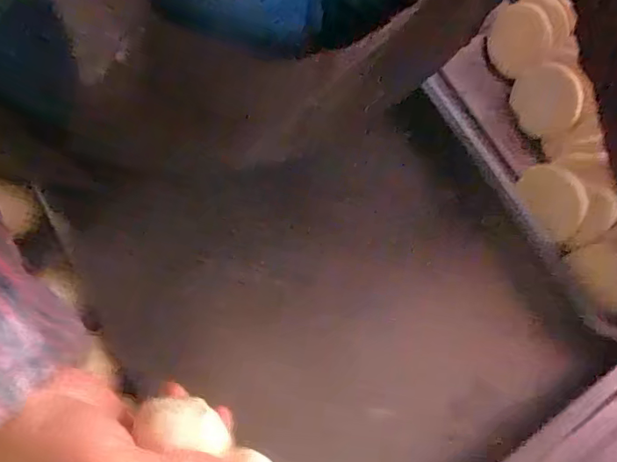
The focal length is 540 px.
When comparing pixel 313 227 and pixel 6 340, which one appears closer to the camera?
pixel 6 340

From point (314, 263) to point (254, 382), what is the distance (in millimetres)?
120

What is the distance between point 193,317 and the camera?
0.503 m

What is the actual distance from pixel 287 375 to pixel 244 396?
4.1 cm

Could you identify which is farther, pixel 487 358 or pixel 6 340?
pixel 487 358

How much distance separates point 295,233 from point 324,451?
0.641 ft

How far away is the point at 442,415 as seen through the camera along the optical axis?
0.455m

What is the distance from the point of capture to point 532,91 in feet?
1.703

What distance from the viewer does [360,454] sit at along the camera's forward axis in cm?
45.5

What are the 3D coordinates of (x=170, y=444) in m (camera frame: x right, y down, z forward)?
(-0.068, 0.106, 0.274)

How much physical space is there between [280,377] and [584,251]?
290mm

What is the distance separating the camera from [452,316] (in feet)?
1.561

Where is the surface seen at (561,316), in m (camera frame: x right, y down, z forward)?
(0.216, 0.073, 0.438)

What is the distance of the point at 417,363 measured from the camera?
0.473 meters

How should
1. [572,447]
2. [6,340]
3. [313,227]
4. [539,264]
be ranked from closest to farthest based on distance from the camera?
[6,340] < [572,447] < [539,264] < [313,227]

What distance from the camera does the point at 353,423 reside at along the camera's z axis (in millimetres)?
467

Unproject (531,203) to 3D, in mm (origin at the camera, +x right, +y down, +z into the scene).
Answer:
(208, -26, 485)

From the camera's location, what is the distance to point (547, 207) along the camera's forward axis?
473mm

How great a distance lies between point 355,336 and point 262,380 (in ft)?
0.300

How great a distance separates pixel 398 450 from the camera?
451 mm

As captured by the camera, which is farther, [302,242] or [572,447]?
[302,242]

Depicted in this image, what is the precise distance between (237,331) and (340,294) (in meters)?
0.100

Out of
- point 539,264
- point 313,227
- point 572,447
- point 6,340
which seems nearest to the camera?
point 6,340
